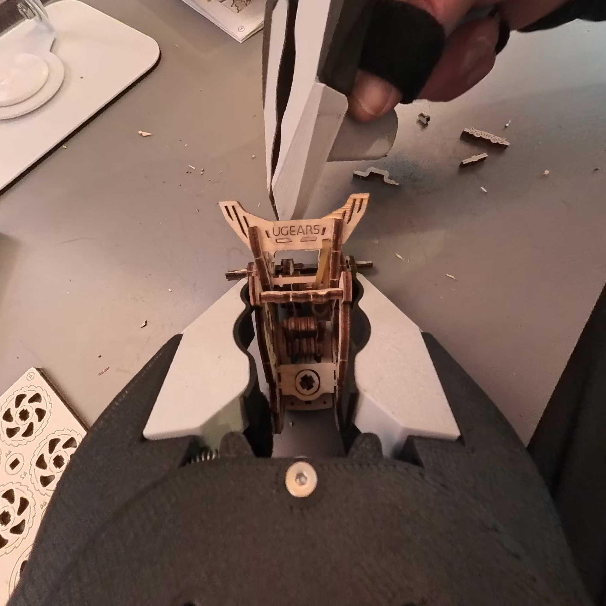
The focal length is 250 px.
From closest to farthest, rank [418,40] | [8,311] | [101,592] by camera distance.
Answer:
[101,592]
[418,40]
[8,311]

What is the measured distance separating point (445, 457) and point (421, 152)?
0.677 ft

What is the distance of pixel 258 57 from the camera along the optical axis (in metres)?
0.231

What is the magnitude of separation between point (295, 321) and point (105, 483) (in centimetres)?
8.5

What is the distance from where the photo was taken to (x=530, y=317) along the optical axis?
0.492ft

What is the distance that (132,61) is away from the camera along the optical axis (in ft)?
0.769

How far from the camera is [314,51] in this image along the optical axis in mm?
90

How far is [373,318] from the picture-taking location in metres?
0.098

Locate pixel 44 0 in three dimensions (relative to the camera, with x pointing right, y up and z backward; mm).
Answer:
(-283, 331, -278)

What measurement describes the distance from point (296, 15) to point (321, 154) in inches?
1.97

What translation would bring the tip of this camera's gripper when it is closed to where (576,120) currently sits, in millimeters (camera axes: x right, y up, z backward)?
(202, 120, -37)

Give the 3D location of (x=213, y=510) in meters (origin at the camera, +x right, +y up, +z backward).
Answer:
(-0.016, -0.037, -0.045)

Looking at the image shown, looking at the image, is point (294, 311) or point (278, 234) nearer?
point (278, 234)

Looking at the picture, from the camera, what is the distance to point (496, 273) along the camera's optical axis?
0.522 ft

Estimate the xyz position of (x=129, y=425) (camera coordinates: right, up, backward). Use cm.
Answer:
(-4.3, -3.0, -6.2)

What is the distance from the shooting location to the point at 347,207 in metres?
0.100

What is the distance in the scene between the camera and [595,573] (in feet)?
0.374

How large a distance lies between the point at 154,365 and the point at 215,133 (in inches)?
8.09

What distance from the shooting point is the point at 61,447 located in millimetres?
142

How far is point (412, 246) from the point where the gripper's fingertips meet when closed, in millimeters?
77

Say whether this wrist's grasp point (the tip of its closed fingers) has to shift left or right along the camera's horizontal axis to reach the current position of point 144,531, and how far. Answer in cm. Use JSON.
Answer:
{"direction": "left", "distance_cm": 2.7}

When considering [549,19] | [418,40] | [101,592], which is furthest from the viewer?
[549,19]

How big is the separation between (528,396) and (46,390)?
0.276 m

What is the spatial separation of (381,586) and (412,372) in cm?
4.9

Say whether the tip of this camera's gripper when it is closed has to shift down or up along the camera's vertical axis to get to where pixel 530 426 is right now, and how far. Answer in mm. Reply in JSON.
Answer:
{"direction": "down", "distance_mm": 80}

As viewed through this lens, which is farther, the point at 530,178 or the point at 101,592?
the point at 530,178

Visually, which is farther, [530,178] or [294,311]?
[530,178]
